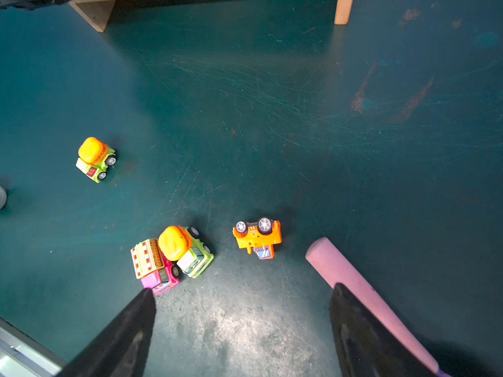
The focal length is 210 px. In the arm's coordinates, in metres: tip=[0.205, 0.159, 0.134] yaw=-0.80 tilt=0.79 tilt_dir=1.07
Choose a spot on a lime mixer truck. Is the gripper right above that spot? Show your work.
Lime mixer truck: at (186, 247)
Spot straight below the gripper: (271, 266)
Error right in the picture ≈ -0.077 m
Error up in the picture ≈ 0.017 m
Picture right, in the arm's axes = (cos(yaw), sin(yaw)) = (cos(-0.80), sin(-0.80)) = (0.697, -0.717)
Picture up, in the arm's axes = (-sin(yaw), cos(yaw)) = (0.717, 0.697)
Move = error right × picture right + error up × picture up = -0.077 × (0.697, -0.717) + 0.017 × (0.717, 0.697) = (-0.041, 0.067) m
Target = tip + move = (0.205, 0.159) + (-0.041, 0.067) = (0.164, 0.226) m
Distance to move = √((-0.041)² + 0.067²) = 0.079 m
Lined up (within 0.02 m)? 0.079 ≥ 0.02, so no
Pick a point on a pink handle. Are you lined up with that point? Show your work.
Pink handle: at (360, 283)
Spot straight below the gripper: (271, 266)
Error right in the picture ≈ 0.072 m
Error up in the picture ≈ -0.008 m
Picture right, in the arm's axes = (cos(yaw), sin(yaw)) = (cos(-0.80), sin(-0.80)) = (0.697, -0.717)
Picture up, in the arm's axes = (-sin(yaw), cos(yaw)) = (0.717, 0.697)
Move = error right × picture right + error up × picture up = 0.072 × (0.697, -0.717) + (-0.008) × (0.717, 0.697) = (0.044, -0.057) m
Target = tip + move = (0.205, 0.159) + (0.044, -0.057) = (0.249, 0.102) m
Distance to move = √(0.044² + (-0.057)²) = 0.072 m
Lined up (within 0.02 m)? 0.072 ≥ 0.02, so no
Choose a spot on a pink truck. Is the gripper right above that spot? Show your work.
Pink truck: at (152, 267)
Spot straight below the gripper: (271, 266)
Error right in the picture ≈ -0.112 m
Error up in the picture ≈ 0.000 m
Picture right, in the arm's axes = (cos(yaw), sin(yaw)) = (cos(-0.80), sin(-0.80)) = (0.697, -0.717)
Picture up, in the arm's axes = (-sin(yaw), cos(yaw)) = (0.717, 0.697)
Move = error right × picture right + error up × picture up = -0.112 × (0.697, -0.717) + 0.000 × (0.717, 0.697) = (-0.078, 0.080) m
Target = tip + move = (0.205, 0.159) + (-0.078, 0.080) = (0.127, 0.239) m
Distance to move = √((-0.078)² + 0.080²) = 0.112 m
Lined up (within 0.02 m)? 0.112 ≥ 0.02, so no
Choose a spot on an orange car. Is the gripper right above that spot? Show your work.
Orange car: at (257, 237)
Spot straight below the gripper: (271, 266)
Error right in the picture ≈ -0.008 m
Error up in the picture ≈ 0.026 m
Picture right, in the arm's axes = (cos(yaw), sin(yaw)) = (cos(-0.80), sin(-0.80)) = (0.697, -0.717)
Picture up, in the arm's axes = (-sin(yaw), cos(yaw)) = (0.717, 0.697)
Move = error right × picture right + error up × picture up = -0.008 × (0.697, -0.717) + 0.026 × (0.717, 0.697) = (0.013, 0.024) m
Target = tip + move = (0.205, 0.159) + (0.013, 0.024) = (0.218, 0.183) m
Distance to move = √(0.013² + 0.024²) = 0.027 m
Lined up (within 0.02 m)? 0.027 ≥ 0.02, so no
